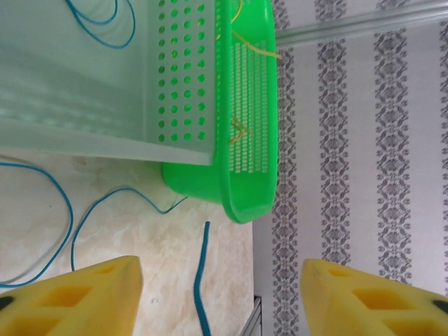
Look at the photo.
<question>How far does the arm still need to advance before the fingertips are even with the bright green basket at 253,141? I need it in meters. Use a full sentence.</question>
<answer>The approach depth from the fingertips to the bright green basket at 253,141 is about 0.406 meters.</answer>
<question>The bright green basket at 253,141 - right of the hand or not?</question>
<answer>Yes</answer>
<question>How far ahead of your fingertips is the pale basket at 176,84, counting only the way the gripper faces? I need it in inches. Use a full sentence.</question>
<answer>Ignoring sideways offset, the pale basket at 176,84 is ahead of the fingertips along the gripper's pointing direction by 8.9 inches.</answer>
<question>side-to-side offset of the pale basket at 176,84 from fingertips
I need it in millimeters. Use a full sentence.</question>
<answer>The sideways correction needed to align the end effector with the pale basket at 176,84 is 47 millimeters to the left.</answer>
